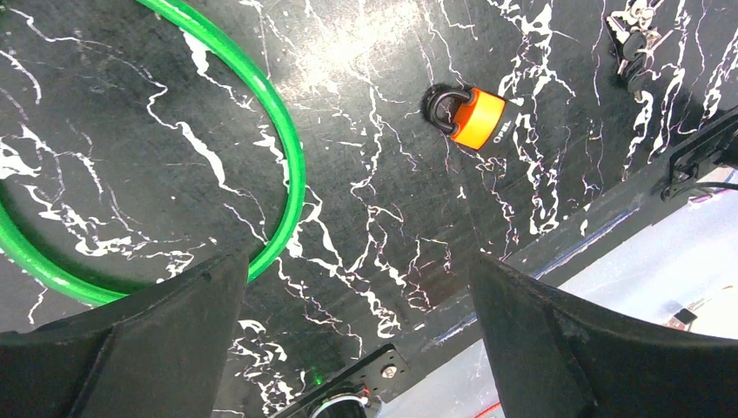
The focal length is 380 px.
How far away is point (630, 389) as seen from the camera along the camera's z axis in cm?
6.1

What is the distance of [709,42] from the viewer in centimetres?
37.3

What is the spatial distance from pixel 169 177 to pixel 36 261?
9.4cm

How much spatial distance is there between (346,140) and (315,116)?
0.031 meters

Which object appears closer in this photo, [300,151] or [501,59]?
[300,151]

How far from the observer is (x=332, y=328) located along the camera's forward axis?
381 mm

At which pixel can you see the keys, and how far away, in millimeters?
(634, 52), 328 millimeters

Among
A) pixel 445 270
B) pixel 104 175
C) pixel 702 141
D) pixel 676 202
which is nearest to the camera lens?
pixel 104 175

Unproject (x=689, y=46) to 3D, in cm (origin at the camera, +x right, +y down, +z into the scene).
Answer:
(32.1, -16.3, 36.5)

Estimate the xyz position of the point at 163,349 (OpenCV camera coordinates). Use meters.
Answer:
(-0.047, 0.032, 0.088)

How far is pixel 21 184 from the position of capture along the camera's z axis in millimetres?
211

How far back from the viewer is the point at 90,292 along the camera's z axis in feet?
0.823

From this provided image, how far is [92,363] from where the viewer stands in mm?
65

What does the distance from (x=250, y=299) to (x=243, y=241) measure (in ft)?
0.199

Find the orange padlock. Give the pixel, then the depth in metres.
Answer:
[477,119], 0.284 metres

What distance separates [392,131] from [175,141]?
0.150 m

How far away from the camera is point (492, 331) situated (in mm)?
124

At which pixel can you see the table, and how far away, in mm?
(365,200), 312 mm

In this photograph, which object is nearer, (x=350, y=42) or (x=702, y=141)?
(x=350, y=42)

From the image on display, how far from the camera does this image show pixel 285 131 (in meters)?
0.245
